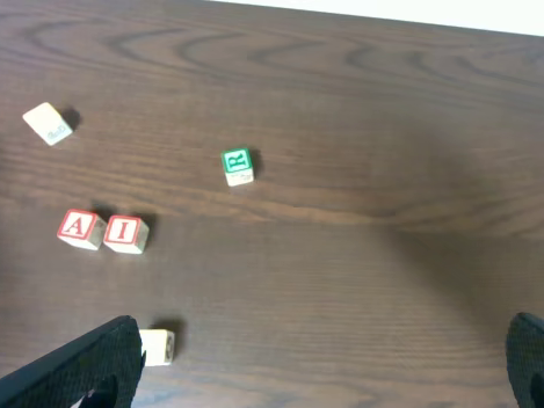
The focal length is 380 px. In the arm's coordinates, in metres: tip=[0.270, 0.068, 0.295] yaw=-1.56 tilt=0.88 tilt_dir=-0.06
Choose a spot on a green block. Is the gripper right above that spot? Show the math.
Green block: pixel (234, 158)
Where the gripper would land: (293, 377)
Error right in the image ≈ -0.074 m
Error up in the image ≈ 0.224 m
Image right, in the arm's axes = (cos(yaw), sin(yaw)) = (cos(-1.56), sin(-1.56)) = (0.011, -1.000)
Image up, in the arm's axes = (-sin(yaw), cos(yaw)) = (1.000, 0.011)
Move = error right × image right + error up × image up = -0.074 × (0.011, -1.000) + 0.224 × (1.000, 0.011) = (0.223, 0.076) m
Goal = tip + move = (0.270, 0.068) + (0.223, 0.076) = (0.493, 0.144) m
Length of the move = √(0.223² + 0.076²) = 0.236 m
Lined up (within 0.02 m)? 0.236 ≥ 0.02, so no
